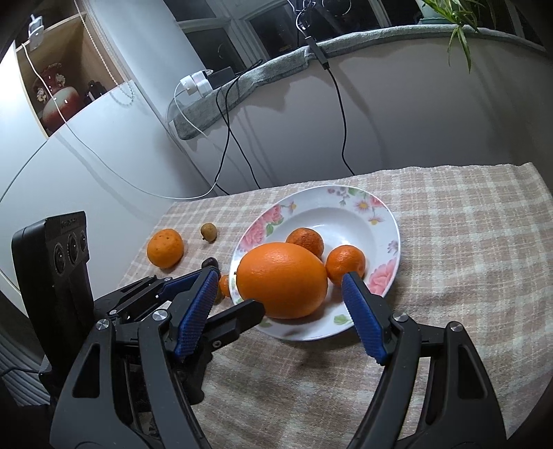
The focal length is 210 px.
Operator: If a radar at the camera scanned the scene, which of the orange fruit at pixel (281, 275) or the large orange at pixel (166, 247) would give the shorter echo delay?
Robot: The orange fruit.
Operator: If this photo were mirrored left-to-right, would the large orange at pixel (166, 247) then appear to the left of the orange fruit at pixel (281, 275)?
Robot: No.
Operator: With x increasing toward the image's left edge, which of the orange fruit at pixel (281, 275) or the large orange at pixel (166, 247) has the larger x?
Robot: The large orange.
